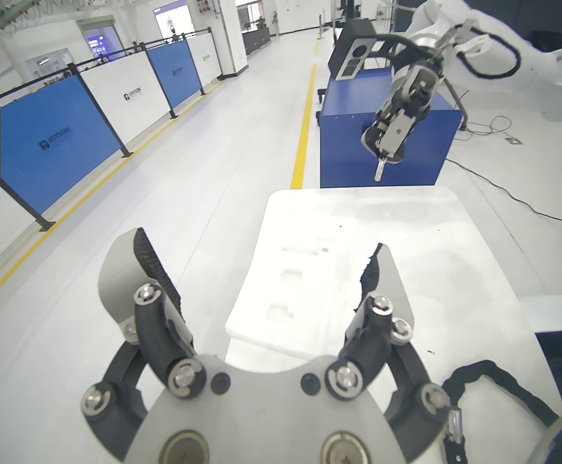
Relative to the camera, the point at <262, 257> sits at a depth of 0.55 m.
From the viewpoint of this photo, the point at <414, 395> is 0.06 m away.
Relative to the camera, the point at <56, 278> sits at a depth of 1.54 m.
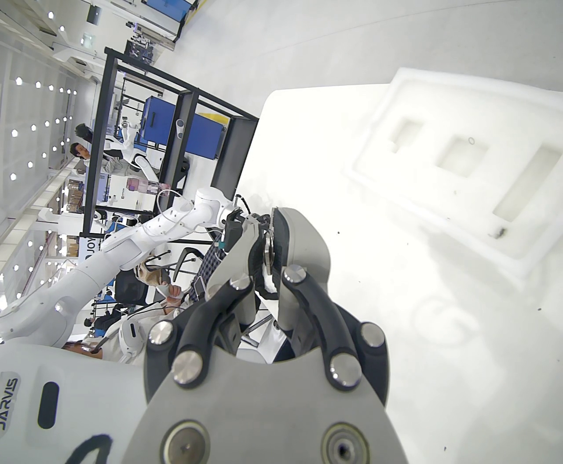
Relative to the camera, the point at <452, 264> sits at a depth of 0.30 m.
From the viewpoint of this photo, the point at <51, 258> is 4.61 m away.
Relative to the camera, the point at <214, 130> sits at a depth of 2.23 m.
